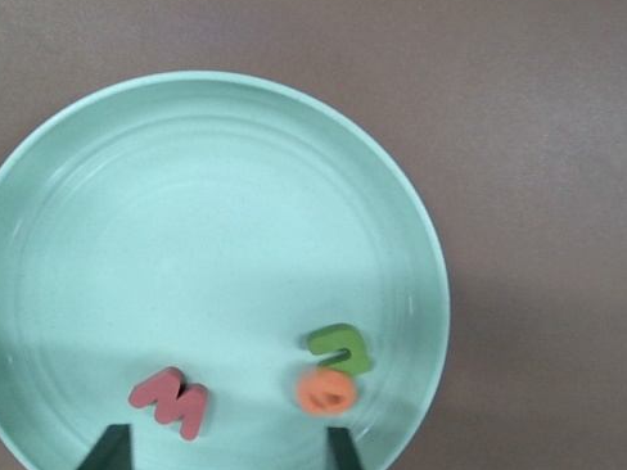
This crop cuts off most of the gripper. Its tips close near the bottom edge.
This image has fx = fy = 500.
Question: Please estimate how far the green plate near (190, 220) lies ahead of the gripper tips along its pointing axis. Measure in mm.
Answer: approx. 55 millimeters

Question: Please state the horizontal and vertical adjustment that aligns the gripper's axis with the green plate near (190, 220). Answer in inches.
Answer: left: 0.8 inches and up: 3.0 inches

